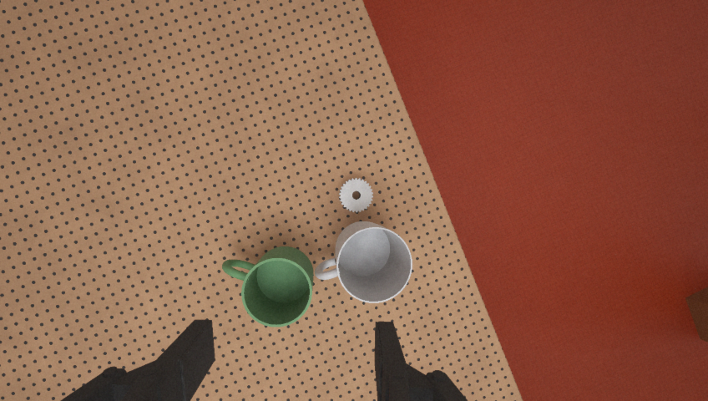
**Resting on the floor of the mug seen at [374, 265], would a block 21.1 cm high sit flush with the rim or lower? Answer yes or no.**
No.

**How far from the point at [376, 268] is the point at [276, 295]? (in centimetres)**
14.8

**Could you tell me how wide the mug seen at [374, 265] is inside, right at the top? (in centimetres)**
8.5

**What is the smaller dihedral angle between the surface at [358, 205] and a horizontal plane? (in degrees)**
1

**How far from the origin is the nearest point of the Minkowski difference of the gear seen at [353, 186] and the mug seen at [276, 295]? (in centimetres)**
8.8

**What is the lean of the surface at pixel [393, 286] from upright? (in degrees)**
0

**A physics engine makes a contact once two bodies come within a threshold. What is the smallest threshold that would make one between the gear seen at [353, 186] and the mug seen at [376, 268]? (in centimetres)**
1.4

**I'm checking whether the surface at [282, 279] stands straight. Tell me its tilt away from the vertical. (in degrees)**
90

